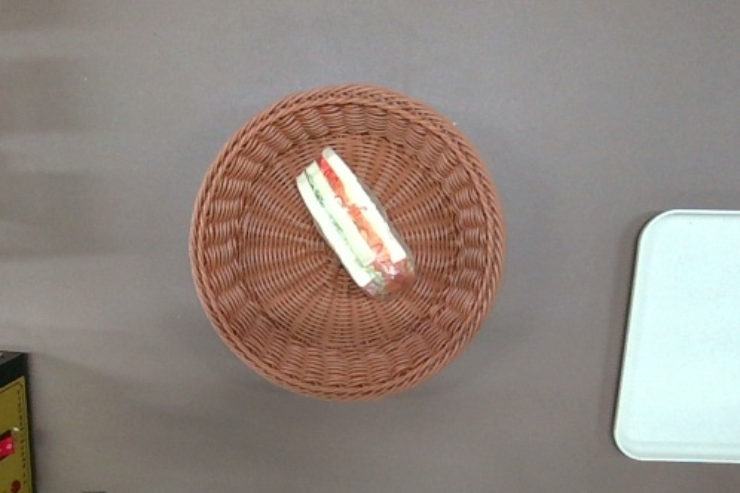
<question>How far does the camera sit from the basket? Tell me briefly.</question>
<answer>Close to 59.4 cm.</answer>
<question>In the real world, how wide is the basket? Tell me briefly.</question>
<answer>Probably around 28.9 cm.</answer>
